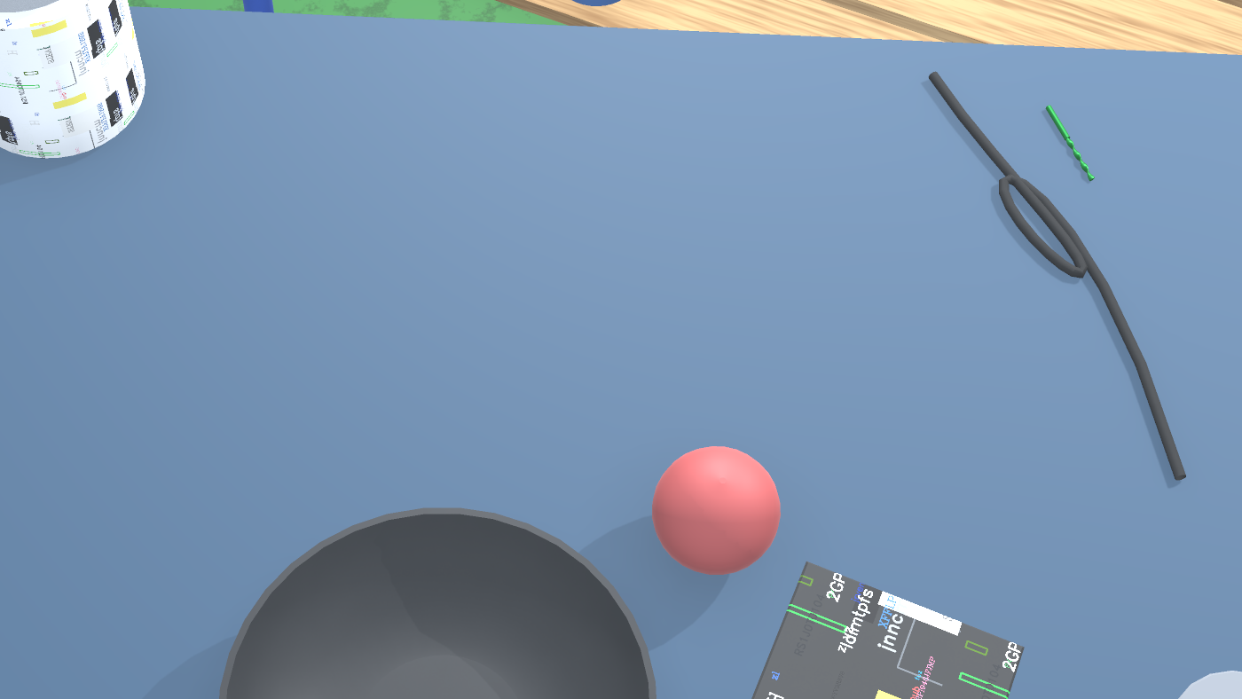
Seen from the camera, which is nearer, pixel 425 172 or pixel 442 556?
pixel 442 556

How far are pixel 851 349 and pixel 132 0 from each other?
1218 mm

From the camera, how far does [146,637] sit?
84.2cm

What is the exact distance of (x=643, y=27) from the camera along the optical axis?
6.377 feet

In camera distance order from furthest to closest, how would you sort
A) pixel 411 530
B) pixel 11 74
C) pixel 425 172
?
pixel 425 172, pixel 11 74, pixel 411 530

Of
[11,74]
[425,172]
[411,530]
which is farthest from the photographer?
[425,172]

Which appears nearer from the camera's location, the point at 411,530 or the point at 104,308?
the point at 411,530

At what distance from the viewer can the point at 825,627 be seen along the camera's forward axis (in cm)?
63.8

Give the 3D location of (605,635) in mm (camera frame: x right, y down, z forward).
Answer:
(-7, 122, 827)

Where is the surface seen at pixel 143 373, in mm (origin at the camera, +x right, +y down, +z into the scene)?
(-224, 11, 910)

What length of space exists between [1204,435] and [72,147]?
0.57 metres

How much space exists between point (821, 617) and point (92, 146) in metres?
0.50

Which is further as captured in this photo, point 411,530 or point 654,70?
point 654,70

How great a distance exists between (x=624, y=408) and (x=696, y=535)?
10.2 centimetres

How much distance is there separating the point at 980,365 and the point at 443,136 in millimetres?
295

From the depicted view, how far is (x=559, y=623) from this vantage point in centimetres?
84.0

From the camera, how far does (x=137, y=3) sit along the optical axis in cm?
194.1

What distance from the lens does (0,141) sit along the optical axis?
3.152 ft

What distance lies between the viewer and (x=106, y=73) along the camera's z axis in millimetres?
937

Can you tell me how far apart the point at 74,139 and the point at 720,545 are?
0.38 metres

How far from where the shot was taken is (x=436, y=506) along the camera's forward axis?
34.79 inches

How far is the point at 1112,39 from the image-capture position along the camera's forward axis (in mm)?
1770

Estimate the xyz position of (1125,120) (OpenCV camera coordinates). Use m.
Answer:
(0.266, -0.121, 1.026)
